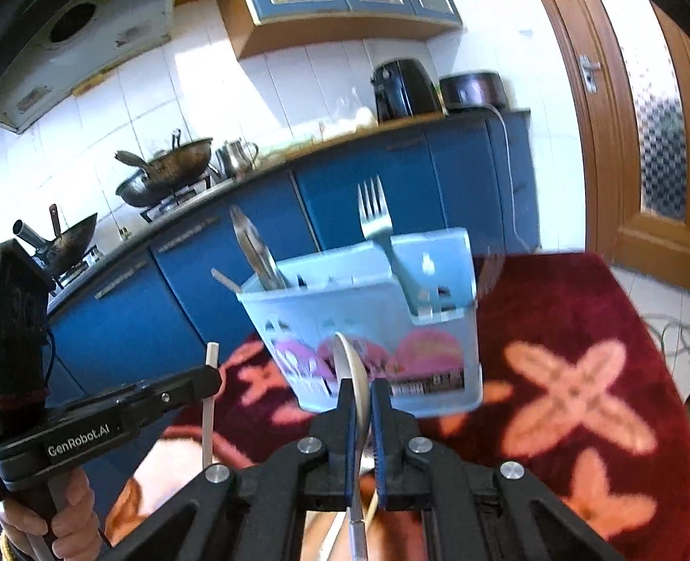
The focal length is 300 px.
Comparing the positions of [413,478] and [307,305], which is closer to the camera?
[413,478]

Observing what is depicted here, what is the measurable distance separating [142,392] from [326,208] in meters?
0.695

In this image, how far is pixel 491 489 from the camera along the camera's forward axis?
55 millimetres

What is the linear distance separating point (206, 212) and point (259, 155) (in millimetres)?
533

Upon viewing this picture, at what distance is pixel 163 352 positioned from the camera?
2.042 ft

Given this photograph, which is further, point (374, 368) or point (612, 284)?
point (612, 284)

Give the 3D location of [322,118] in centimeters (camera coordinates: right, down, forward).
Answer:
(-10.5, -72.0, 119.1)

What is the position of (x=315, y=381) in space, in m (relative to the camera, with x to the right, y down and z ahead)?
(-0.027, 0.091, 0.260)

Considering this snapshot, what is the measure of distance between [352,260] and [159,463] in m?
0.324

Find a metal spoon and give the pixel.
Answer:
[353, 368]

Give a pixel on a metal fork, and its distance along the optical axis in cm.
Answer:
(377,217), 24.0 cm

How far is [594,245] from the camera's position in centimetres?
112.5

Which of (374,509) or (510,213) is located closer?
(374,509)

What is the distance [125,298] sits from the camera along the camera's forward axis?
0.551 m

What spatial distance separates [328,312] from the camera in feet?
0.698

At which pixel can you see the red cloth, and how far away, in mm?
(579, 403), 178 mm

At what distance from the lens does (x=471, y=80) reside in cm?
104.6

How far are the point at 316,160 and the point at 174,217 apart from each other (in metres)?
0.369

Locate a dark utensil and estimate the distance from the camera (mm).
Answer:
(255,251), 279 mm

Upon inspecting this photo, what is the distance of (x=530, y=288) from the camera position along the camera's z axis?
340 millimetres

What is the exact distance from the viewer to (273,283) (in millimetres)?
282
